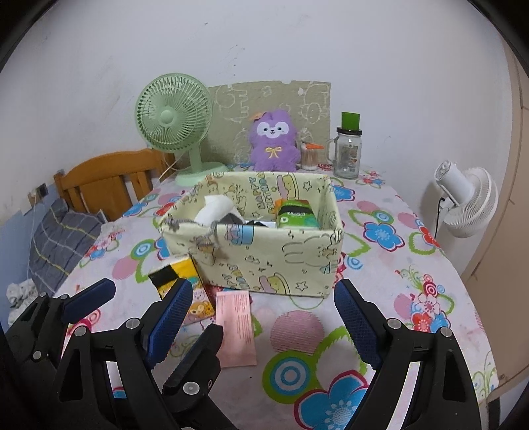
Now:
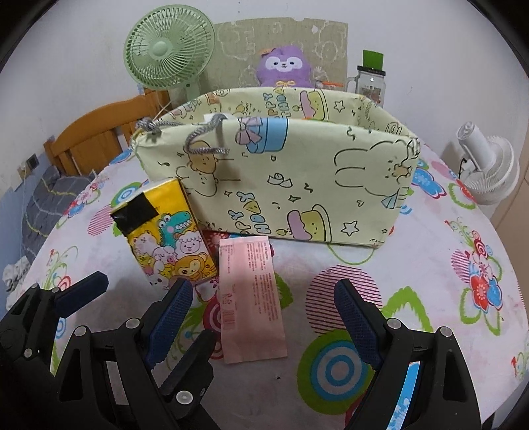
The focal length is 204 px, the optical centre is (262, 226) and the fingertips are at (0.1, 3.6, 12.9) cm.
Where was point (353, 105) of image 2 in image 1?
[318, 183]
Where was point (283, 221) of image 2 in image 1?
[256, 282]
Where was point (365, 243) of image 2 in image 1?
[315, 295]
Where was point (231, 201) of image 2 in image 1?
[223, 269]
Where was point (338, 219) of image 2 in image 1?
[292, 280]
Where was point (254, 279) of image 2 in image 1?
[237, 317]
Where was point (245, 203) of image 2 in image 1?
[232, 270]
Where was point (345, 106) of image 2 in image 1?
[312, 185]
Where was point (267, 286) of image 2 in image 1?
[246, 322]
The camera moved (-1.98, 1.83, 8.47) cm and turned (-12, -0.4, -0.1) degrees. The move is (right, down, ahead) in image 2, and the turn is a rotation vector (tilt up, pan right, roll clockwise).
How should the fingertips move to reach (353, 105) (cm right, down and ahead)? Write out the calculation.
In image 1: (318, 183)
Lens distortion: too large to triangulate
Depth: about 19.2 cm
Right of the camera: about 10.7 cm
Down from the camera: about -14.3 cm
From the fingertips = (right, down, depth) - fingertips = (10.7, -14.3, 19.2) - (0.1, 3.6, 12.9) = (10.6, -17.9, 6.3) cm
Between the fingers? no
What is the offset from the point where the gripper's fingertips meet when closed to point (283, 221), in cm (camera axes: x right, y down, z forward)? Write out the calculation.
In image 1: (256, 282)
Lens distortion: small
With the camera's turn undone = (256, 282) rotated by (12, 0.4, 0.1) degrees = (258, 238)
Disparity in x = 258 - 283 = -25 px
Pixels from centre = 258 - 262 = -4 px
Depth = (focal length * move right - pixels from centre * move ahead) / disparity = (204 * (-1.98) - (-4) * 8.47) / (-25) = (-403.92 - (-33.88)) / (-25) = -370.04 / (-25) = 14.8 cm
Right of the camera = (x - centre x) * depth / focal length = (283 - 262) * 14.8 / 204 = 1.5 cm
Down from the camera = (y - centre y) * depth / focal length = (221 - 226) * 14.8 / 204 = -0.4 cm
From the fingertips = (right, down, depth) - fingertips = (1.5, -0.4, 14.8) - (0.1, 3.6, 12.9) = (1.4, -4.0, 1.9) cm
Between the fingers? no
